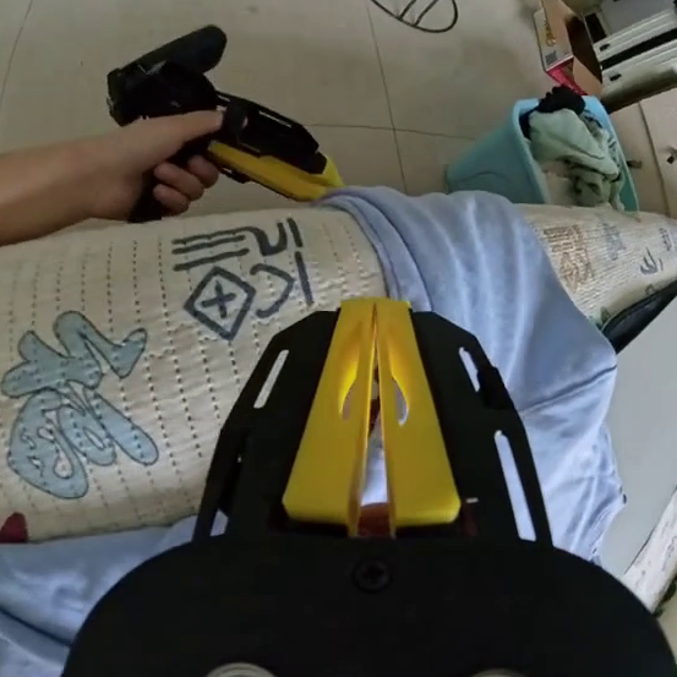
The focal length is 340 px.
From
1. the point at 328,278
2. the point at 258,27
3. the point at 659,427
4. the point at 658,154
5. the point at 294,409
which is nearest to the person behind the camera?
the point at 294,409

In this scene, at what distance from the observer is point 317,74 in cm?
74.2

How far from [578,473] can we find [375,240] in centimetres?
29.1

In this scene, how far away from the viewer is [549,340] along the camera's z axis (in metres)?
0.27

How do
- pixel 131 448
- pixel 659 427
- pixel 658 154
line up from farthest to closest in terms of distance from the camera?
pixel 658 154
pixel 659 427
pixel 131 448

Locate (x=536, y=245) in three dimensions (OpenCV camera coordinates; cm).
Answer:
(19.3, -8.9, 29.2)

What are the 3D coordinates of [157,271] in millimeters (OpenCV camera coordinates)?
(-105, -37, 182)

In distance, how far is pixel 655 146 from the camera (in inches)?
36.37

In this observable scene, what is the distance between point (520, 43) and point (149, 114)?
1690mm

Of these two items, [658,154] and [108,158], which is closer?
[108,158]

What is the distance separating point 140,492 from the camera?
0.527 ft

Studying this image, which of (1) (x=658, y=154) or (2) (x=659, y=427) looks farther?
(1) (x=658, y=154)

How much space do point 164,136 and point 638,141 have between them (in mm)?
1843

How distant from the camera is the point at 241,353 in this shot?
0.19 metres

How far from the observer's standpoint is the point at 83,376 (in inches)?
6.07

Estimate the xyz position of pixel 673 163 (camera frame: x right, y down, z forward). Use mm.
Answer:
(1403, -715, 872)

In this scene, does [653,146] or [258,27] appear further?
[653,146]

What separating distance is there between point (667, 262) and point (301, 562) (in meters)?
0.79

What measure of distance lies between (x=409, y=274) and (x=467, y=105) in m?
1.06

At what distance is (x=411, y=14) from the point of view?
83.3 cm

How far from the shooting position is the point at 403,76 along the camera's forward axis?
2.728 feet

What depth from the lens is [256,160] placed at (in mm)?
238

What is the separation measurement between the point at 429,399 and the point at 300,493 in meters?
0.04
